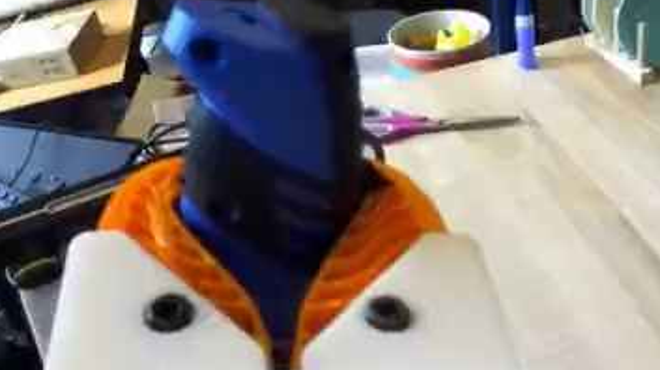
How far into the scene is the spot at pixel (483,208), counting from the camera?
71.0 cm
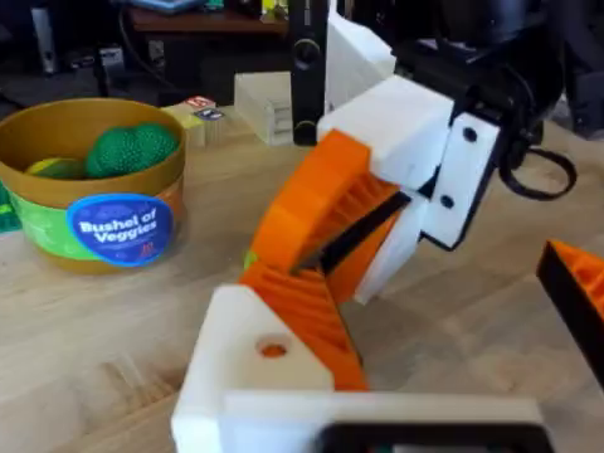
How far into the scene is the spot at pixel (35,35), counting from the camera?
268.5 cm
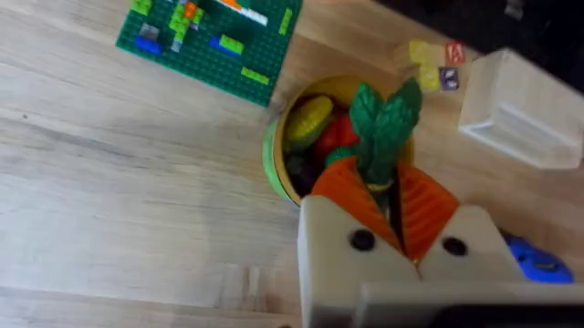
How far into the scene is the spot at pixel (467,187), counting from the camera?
48.4 cm
